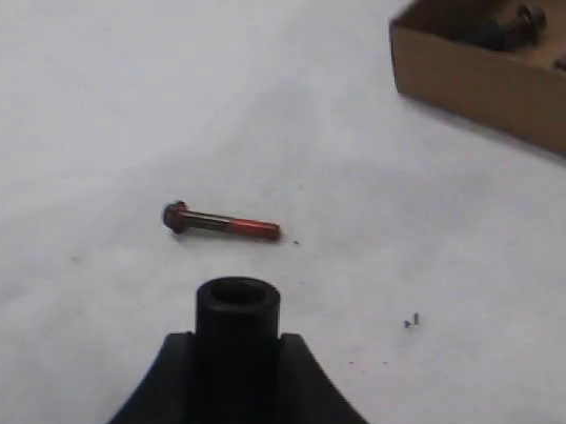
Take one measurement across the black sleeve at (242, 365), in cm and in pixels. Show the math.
True size ≈ 1.6 cm
Edge pixels: (194, 364), (277, 367)
Size in pixels = √((277 - 194)² + (367 - 364)²) = 83 px
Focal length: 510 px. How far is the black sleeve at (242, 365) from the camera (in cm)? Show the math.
Depth = focal length × true size / size in pixels = 510 × 1.6 / 83 = 9.8 cm
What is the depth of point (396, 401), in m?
0.218
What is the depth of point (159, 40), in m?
0.445
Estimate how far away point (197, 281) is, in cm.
28.8
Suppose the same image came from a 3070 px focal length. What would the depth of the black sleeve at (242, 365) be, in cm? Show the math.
Depth = focal length × true size / size in pixels = 3070 × 1.6 / 83 = 59.2 cm
